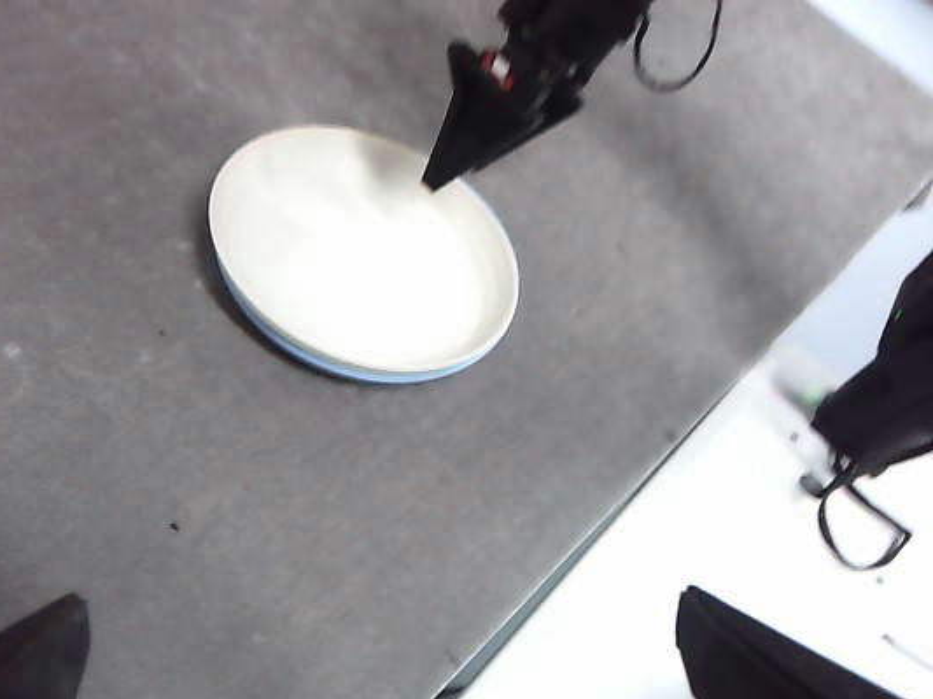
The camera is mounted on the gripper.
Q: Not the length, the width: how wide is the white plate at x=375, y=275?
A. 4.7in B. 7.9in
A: B. 7.9in
